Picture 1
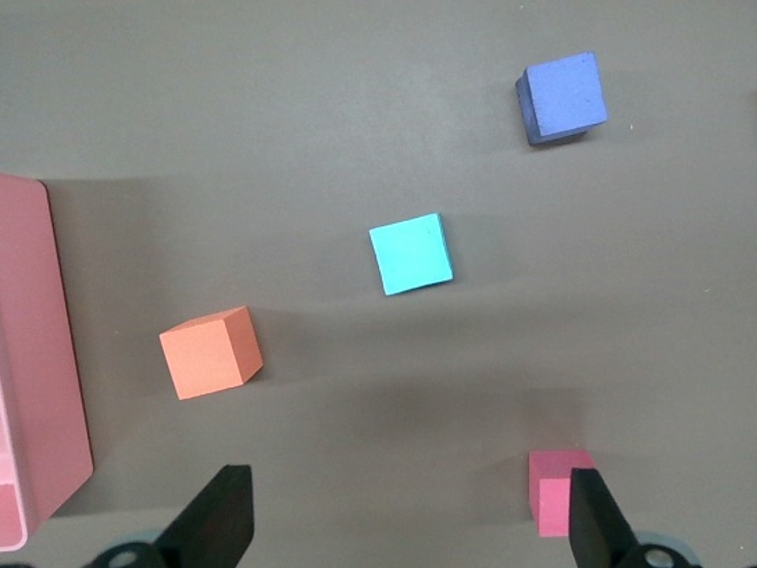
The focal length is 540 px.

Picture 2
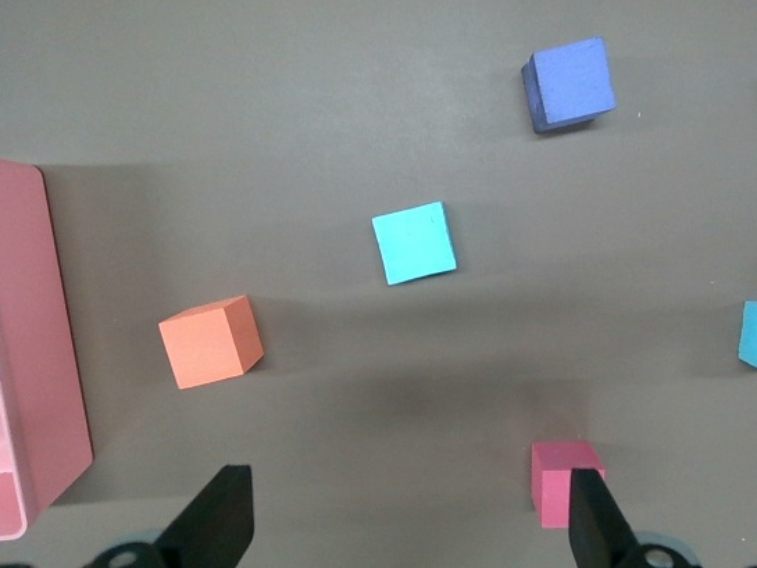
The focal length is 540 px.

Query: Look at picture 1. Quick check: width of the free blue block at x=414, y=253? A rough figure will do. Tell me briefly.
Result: 61 millimeters, roughly.
